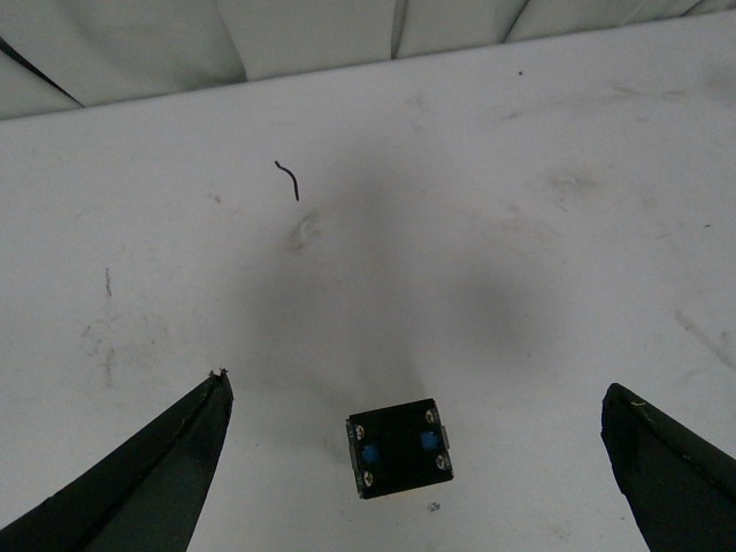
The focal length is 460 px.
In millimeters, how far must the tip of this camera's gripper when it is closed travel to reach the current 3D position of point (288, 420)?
157

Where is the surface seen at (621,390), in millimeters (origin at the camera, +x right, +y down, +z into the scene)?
(52, 22, 94)

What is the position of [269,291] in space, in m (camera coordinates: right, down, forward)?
(-0.058, 0.005, 0.268)

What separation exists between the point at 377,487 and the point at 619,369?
0.530 ft

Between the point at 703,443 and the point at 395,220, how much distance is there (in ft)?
0.720

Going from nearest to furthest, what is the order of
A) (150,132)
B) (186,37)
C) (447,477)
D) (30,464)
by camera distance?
(447,477) < (30,464) < (186,37) < (150,132)

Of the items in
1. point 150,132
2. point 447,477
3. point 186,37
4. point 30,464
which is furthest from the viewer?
point 150,132

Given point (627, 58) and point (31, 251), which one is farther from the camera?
point (627, 58)

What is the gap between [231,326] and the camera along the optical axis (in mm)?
261

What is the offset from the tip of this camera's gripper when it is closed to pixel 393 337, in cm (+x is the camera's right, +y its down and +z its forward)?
(0.5, 0.9, 15.5)

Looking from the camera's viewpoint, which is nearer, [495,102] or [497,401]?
[497,401]

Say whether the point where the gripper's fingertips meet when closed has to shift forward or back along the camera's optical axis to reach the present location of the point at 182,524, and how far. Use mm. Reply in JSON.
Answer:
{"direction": "back", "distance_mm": 20}

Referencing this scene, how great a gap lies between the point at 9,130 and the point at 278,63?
0.192 m

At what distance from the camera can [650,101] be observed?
0.316m

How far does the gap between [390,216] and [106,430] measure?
0.651 feet

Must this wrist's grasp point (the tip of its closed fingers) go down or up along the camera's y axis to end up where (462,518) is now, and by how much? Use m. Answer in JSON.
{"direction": "down", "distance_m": 0.094}

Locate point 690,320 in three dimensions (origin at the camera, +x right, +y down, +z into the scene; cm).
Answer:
(18.3, 2.1, 25.8)

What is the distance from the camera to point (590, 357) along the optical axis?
251 mm

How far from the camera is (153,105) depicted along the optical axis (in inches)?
12.58

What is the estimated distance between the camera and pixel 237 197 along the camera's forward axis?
292mm

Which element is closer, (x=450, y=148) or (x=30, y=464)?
(x=30, y=464)

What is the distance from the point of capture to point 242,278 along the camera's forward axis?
0.889 feet

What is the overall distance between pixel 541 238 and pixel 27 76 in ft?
1.085

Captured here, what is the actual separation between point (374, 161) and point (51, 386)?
0.756 feet

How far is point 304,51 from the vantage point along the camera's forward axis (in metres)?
0.301

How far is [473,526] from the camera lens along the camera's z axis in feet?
0.725

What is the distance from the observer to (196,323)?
0.261m
